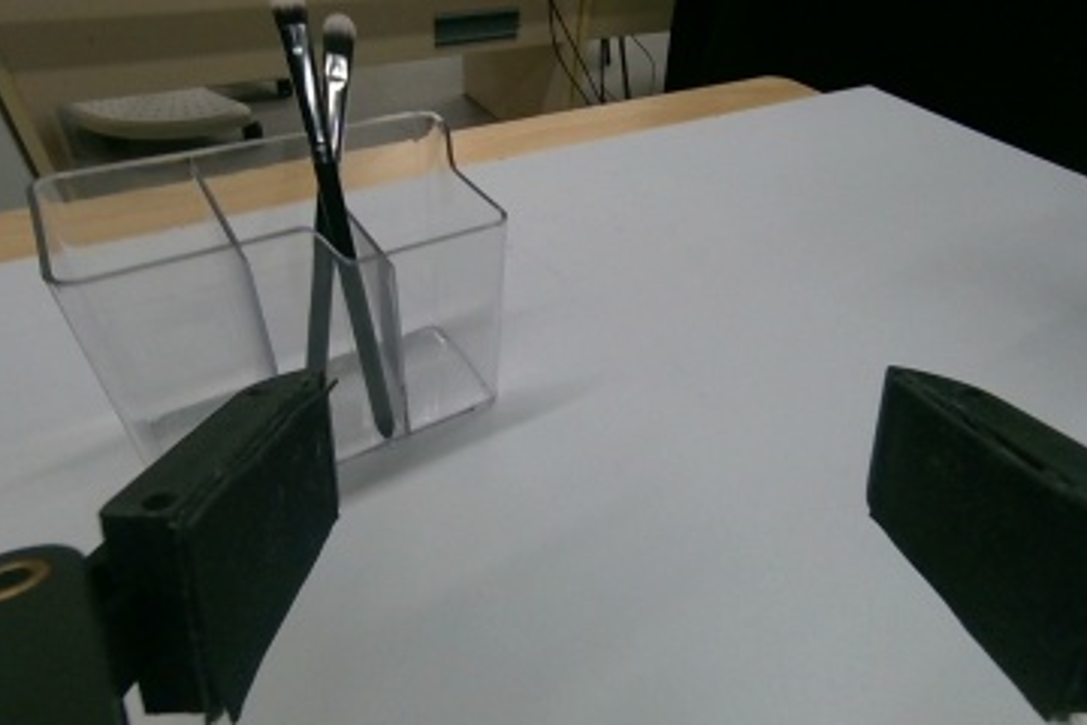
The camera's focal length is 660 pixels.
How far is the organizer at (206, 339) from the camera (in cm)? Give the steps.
True size ≈ 12.4 cm
Opposite edges: (77, 337), (503, 264)
Size in pixels = √((503 - 77)² + (337 - 264)²) = 432 px
Distance from the camera = focal length × true size / size in pixels = 660 × 12.4 / 432 = 18.9 cm
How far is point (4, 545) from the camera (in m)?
0.210
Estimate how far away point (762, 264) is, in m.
0.368
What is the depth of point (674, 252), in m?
0.370
